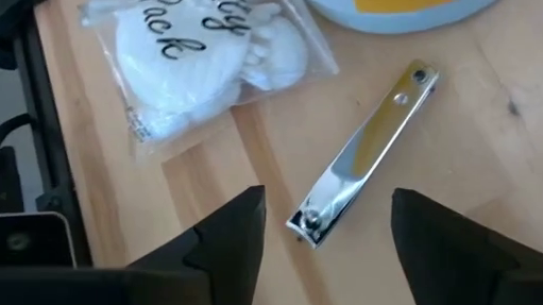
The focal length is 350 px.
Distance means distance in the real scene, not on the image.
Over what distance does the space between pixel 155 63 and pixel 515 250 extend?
0.134m

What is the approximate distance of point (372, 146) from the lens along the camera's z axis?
0.422 ft

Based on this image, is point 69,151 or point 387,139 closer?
point 387,139

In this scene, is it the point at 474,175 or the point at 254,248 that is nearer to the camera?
the point at 254,248

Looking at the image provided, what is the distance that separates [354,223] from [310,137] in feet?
0.127

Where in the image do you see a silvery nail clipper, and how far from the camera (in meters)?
(365,168), 0.127 meters

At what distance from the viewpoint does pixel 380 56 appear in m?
0.136

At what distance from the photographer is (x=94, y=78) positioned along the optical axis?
19.6 centimetres

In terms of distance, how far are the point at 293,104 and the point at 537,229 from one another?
0.325 ft

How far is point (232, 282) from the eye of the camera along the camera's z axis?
0.073m

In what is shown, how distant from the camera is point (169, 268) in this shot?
6.1 centimetres

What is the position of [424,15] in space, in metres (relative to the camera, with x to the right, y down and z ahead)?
(0.056, -0.050, 0.120)

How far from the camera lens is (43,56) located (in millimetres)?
217

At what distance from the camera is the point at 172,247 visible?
69mm

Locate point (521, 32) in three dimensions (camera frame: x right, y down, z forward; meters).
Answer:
(0.091, -0.044, 0.118)

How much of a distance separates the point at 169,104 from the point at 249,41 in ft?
0.137

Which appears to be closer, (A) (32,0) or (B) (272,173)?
(B) (272,173)

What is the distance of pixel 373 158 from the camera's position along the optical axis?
127mm
